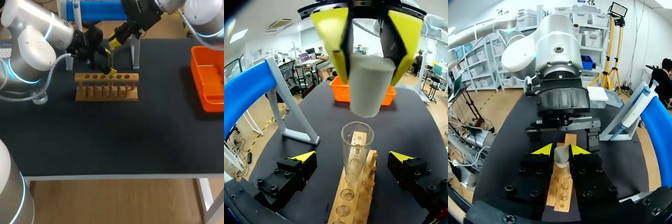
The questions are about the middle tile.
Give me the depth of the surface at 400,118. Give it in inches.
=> about 13.2 inches
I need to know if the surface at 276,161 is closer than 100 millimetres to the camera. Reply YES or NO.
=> NO
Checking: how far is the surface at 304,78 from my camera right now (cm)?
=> about 192.0 centimetres
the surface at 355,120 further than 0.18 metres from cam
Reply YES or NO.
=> YES
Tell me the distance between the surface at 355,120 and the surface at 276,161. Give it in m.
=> about 0.324 metres
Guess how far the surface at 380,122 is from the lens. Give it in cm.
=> about 34.0 centimetres
